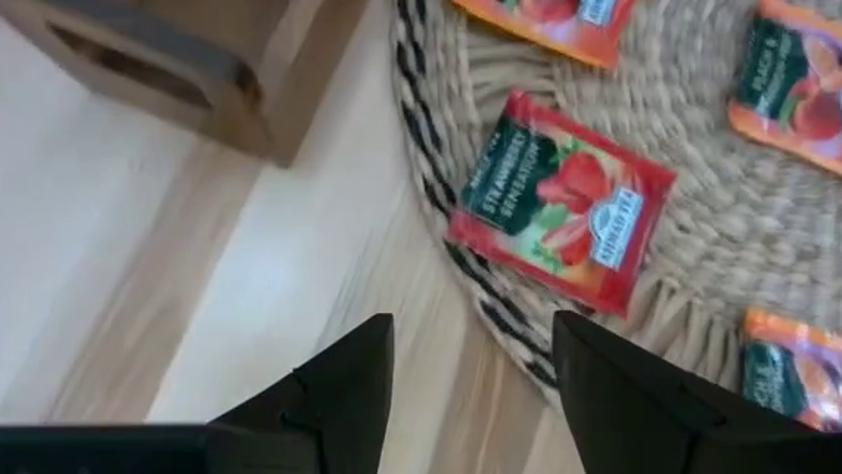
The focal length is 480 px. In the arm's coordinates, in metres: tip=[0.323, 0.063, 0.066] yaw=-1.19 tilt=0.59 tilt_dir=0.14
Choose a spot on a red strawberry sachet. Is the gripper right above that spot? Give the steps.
Red strawberry sachet: pixel (564, 197)
Where the gripper would land: (430, 347)
Gap right in the picture ≈ 0.051 m
Gap up in the picture ≈ 0.056 m
Picture right, in the arm's axes = (cos(yaw), sin(yaw)) = (cos(-1.19), sin(-1.19)) = (0.372, -0.928)
Picture up, in the arm's axes = (-sin(yaw), cos(yaw)) = (0.928, 0.372)
Move = gap right × picture right + gap up × picture up = 0.051 × (0.372, -0.928) + 0.056 × (0.928, 0.372) = (0.071, -0.026) m
Target = tip + move = (0.323, 0.063) + (0.071, -0.026) = (0.394, 0.037) m
Length of the move = √(0.071² + (-0.026)²) = 0.076 m
Lined up (within 0.02 m)? 0.076 ≥ 0.02, so no
